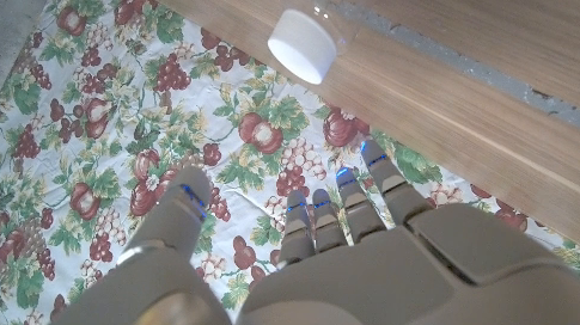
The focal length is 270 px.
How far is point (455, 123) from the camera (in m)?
0.291
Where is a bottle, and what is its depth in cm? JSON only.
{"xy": [327, 32], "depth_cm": 14.3}
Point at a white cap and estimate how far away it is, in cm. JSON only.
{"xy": [300, 43], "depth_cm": 14.2}
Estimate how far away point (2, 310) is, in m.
0.587
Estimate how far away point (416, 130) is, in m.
0.369
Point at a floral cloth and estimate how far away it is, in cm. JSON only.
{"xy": [133, 100], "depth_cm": 58.5}
